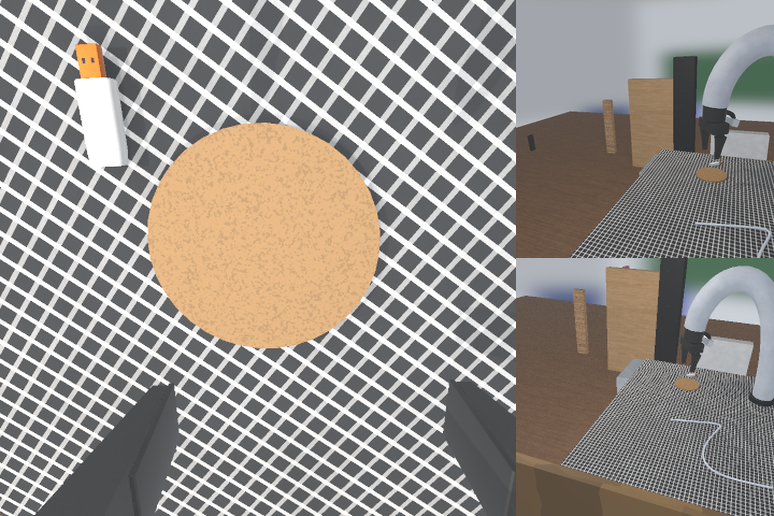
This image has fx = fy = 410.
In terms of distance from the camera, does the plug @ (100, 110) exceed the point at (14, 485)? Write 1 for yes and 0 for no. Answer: 0
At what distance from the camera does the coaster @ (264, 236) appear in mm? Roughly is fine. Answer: approx. 176 mm
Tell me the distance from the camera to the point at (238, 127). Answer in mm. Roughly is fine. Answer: approx. 163 mm
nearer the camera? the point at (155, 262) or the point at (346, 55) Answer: the point at (346, 55)
